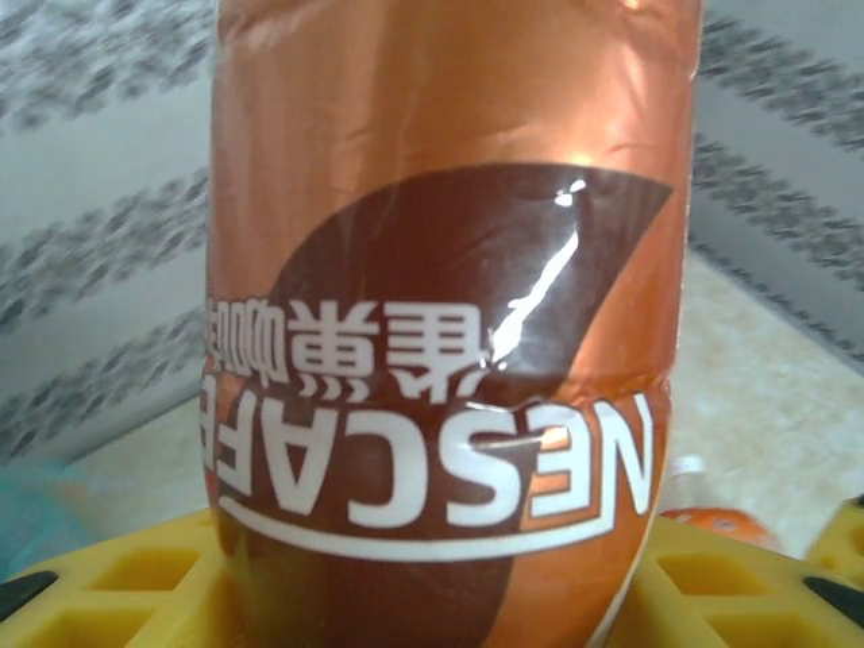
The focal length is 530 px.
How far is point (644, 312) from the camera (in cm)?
6.4
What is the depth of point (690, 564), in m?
0.07
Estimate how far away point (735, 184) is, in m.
0.69
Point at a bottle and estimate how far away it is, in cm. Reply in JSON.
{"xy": [451, 181], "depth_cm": 5.6}
